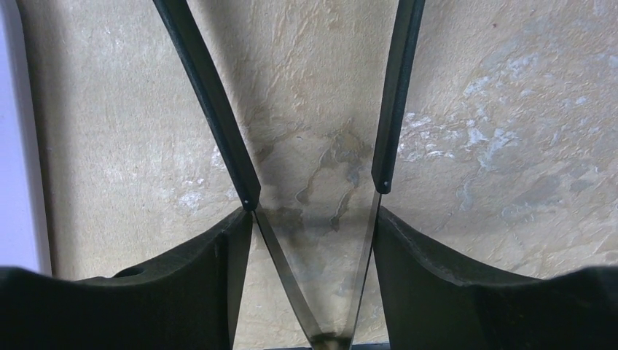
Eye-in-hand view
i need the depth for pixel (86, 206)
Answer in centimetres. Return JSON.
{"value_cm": 15.0}
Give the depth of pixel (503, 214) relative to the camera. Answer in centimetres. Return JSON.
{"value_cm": 15.6}
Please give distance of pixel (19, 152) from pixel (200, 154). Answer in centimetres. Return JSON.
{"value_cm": 7.5}
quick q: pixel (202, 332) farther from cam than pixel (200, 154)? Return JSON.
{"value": false}
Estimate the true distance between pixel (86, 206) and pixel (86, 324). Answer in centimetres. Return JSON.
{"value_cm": 13.0}
